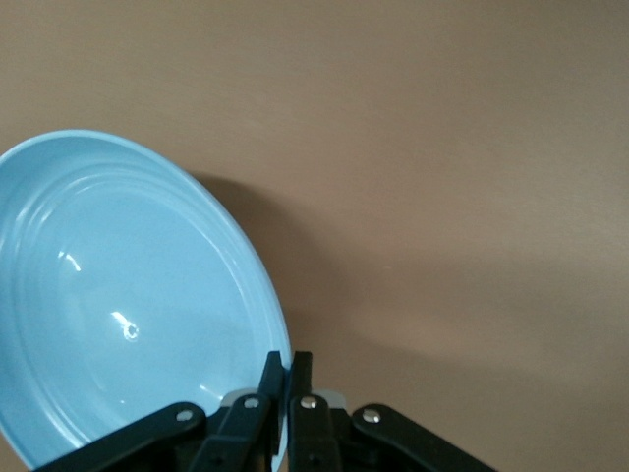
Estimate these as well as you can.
Report the point-to-point distance between the blue plate seen at (119, 296) and the spot at (446, 317).
Answer: Approx. 16.8cm
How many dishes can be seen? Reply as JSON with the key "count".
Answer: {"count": 1}
What depth would a depth sensor at the camera report for the blue plate seen at (119, 296)?
Answer: Approx. 17.1cm
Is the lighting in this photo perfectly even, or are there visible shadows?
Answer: The lighting is uneven, with soft shadows falling across the background.
Find the depth of the spot at (306, 83).
Answer: Approx. 20.7cm
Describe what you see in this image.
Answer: A gripper with two black fingers reaches up from the bottom edge and pinches the rim of a shiny light blue dish. The dish is cut off by the left side of the photo. Behind it is a plain tan surface with soft shadows on it.
Is the spot at (422, 23) further back in the scene than the spot at (187, 352)? True or false?
Answer: True
